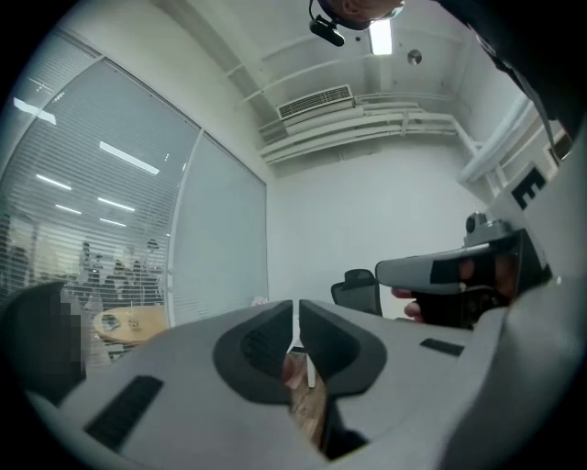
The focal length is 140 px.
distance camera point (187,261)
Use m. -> 0.77 meters
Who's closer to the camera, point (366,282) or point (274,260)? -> Point (366,282)
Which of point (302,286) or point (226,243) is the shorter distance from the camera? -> Point (226,243)
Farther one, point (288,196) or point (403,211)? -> Point (288,196)
